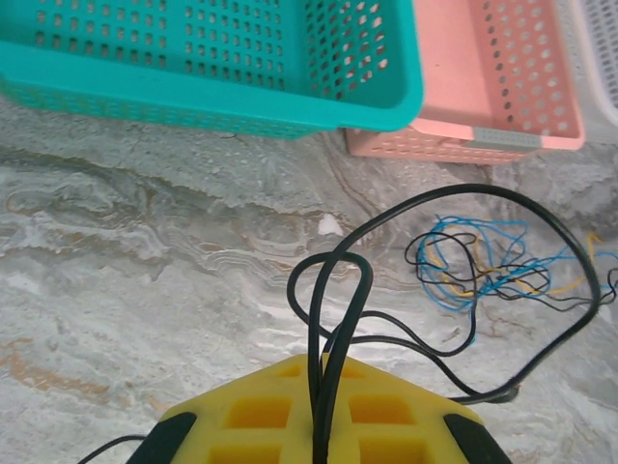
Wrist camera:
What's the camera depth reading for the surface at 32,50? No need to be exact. 14 cm
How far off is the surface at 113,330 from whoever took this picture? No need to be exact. 23 cm
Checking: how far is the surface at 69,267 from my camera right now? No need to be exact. 22 cm
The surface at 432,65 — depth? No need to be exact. 39 cm
